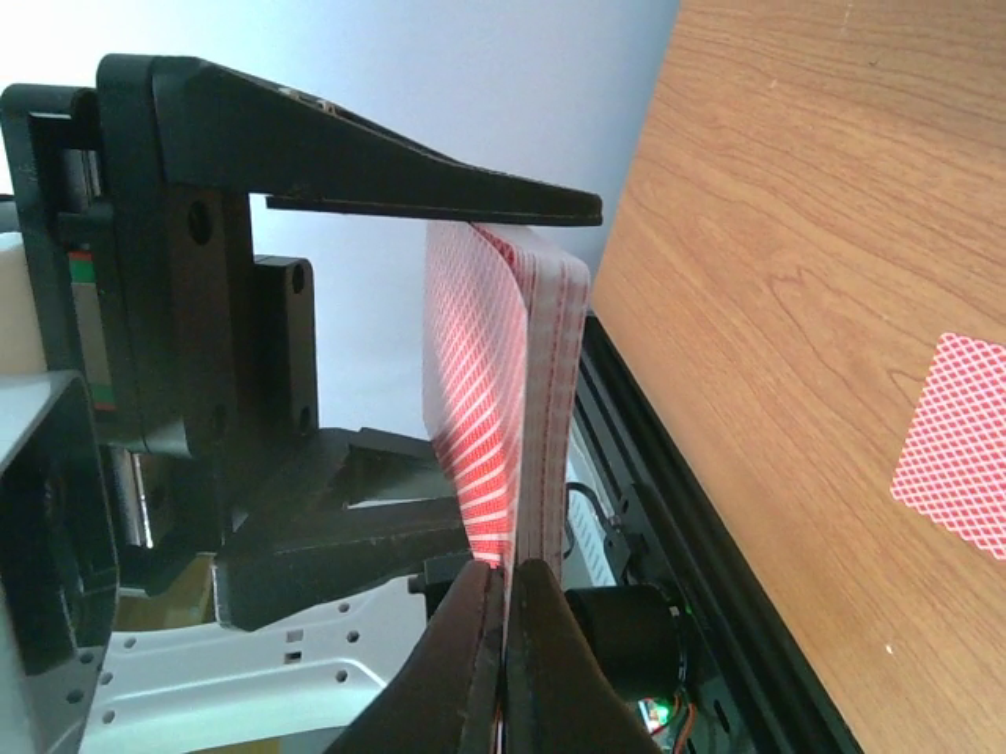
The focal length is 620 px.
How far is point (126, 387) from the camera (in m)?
0.11
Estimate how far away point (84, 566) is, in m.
0.10
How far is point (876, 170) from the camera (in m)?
0.24
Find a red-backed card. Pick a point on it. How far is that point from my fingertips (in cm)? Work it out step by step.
Where the fingertips would meet: pixel (510, 594), depth ≈ 9.5 cm
Red-backed card: pixel (951, 467), depth ≈ 20.6 cm
Forward = object depth − fingertip depth = 20.6 − 9.5 = 11.1 cm
Right of the fingertips ≈ 15.0 cm
Down from the fingertips ≈ -0.3 cm
Distance = √(forward² + right² + down²) = √(11.1² + 15.0² + (-0.3)²) = 18.7 cm
